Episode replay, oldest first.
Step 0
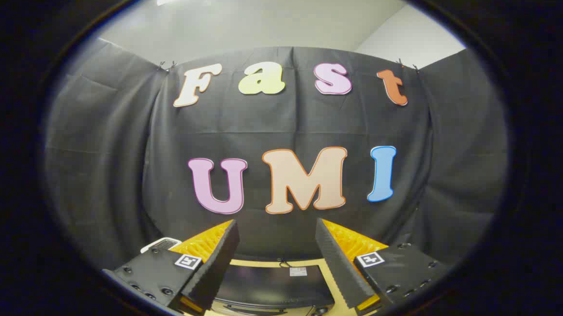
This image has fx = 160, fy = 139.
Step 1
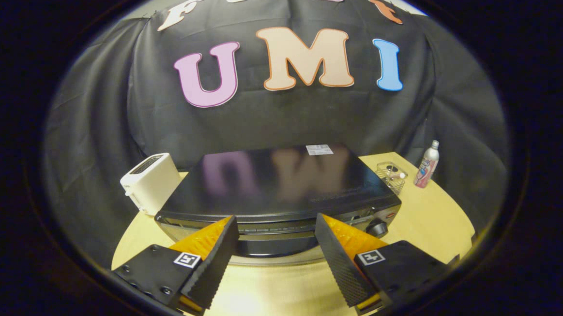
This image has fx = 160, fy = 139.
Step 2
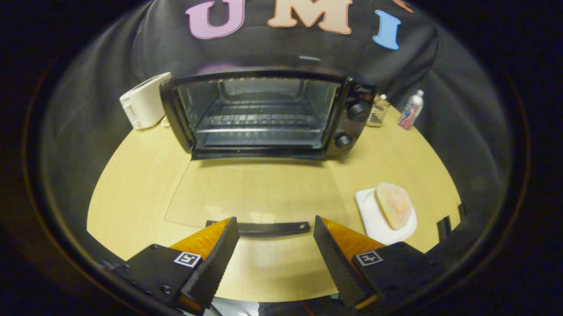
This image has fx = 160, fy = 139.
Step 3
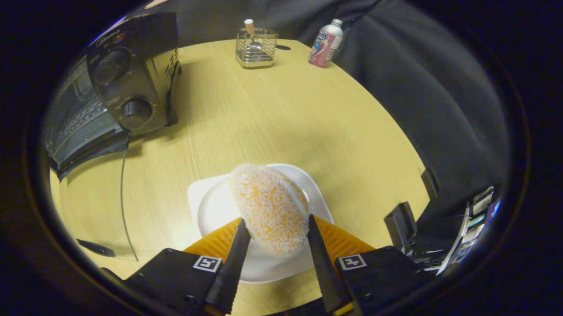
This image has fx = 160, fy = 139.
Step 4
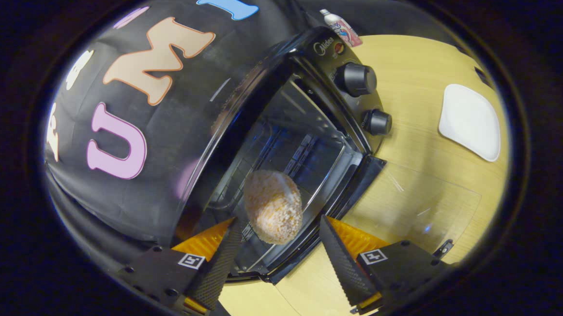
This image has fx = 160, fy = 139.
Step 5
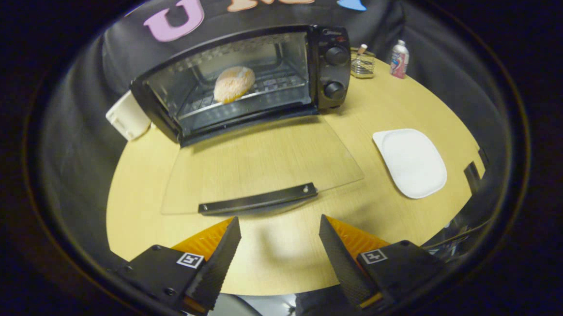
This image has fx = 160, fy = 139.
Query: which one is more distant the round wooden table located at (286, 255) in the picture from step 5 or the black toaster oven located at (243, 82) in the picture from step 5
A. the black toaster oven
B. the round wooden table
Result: A
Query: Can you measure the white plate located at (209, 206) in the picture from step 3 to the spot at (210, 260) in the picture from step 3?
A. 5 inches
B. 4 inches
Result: B
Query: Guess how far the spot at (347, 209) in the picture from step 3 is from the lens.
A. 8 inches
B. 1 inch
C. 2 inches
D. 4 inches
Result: A
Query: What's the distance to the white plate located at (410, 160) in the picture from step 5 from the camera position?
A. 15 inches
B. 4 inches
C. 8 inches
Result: C
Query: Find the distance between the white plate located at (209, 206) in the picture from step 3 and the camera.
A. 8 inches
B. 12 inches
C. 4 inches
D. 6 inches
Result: D
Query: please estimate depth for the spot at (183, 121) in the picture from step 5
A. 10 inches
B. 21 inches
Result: A
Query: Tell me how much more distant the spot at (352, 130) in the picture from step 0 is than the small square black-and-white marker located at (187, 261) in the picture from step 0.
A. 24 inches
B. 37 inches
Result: A
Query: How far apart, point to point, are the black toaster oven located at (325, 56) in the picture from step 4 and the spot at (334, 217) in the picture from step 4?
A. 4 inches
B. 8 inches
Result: B
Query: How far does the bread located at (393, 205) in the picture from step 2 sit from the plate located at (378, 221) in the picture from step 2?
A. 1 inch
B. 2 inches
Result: B
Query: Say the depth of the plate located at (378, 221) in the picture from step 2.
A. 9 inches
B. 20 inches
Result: A
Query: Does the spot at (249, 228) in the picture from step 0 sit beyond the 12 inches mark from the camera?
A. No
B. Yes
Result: B
